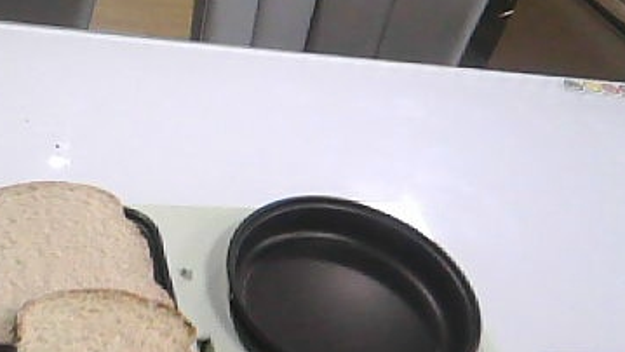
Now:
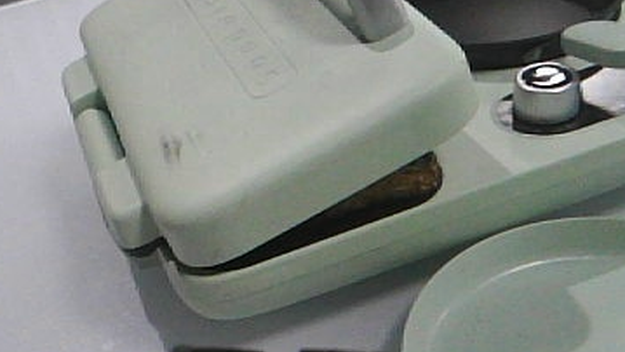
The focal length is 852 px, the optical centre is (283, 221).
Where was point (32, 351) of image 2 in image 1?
out of view
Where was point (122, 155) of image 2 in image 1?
out of view
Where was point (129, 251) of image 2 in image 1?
out of view
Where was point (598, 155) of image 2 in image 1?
out of view
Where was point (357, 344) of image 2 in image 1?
out of view
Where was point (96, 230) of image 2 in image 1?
out of view
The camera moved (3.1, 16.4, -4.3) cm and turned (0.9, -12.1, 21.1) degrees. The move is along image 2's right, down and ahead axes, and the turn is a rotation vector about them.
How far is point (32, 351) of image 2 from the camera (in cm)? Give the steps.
Match in image 1: out of view, so can't triangulate
Depth by eye ≈ 46.5 cm
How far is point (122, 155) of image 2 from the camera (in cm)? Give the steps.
Match in image 1: out of view, so can't triangulate
Depth by eye ≈ 46.0 cm
